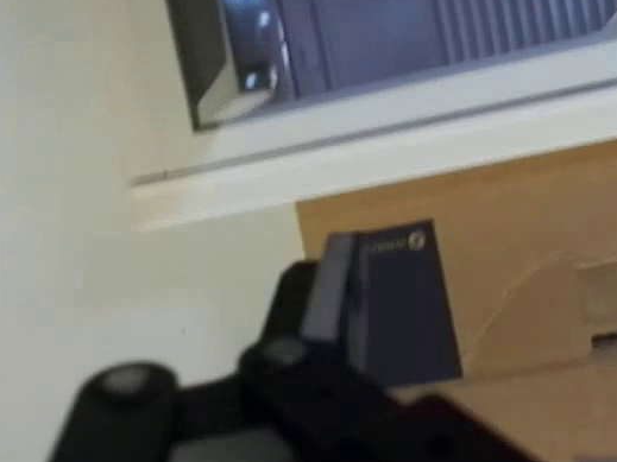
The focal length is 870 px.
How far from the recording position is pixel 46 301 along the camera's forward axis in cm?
73.0

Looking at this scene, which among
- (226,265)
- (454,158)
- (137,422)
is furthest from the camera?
(226,265)

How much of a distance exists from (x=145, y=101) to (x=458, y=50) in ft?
1.046

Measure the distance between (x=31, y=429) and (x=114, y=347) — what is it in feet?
0.326

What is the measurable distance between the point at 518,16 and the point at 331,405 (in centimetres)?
56.1

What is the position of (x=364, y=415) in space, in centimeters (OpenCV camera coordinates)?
(0.7, 2.1, 10.3)

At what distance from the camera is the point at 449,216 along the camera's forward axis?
0.409m

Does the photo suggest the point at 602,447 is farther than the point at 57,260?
No

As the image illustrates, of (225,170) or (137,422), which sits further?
(225,170)

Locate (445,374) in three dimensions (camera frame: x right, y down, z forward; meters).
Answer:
(0.067, 0.070, 0.427)

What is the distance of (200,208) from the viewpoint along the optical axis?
381mm

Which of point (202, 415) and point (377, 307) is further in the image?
point (377, 307)

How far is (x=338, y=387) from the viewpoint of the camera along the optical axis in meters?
0.111

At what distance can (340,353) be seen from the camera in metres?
0.124

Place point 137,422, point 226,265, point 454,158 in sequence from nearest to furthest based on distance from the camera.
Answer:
1. point 137,422
2. point 454,158
3. point 226,265

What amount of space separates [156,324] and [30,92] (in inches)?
8.02

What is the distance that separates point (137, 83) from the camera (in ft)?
1.260

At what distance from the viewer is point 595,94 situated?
334 millimetres

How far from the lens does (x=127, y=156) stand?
0.388 meters

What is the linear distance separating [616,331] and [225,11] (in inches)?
9.08

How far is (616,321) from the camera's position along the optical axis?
1.310ft

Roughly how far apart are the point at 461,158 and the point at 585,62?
0.208ft

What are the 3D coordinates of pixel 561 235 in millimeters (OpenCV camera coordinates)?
(119, 3, 399)
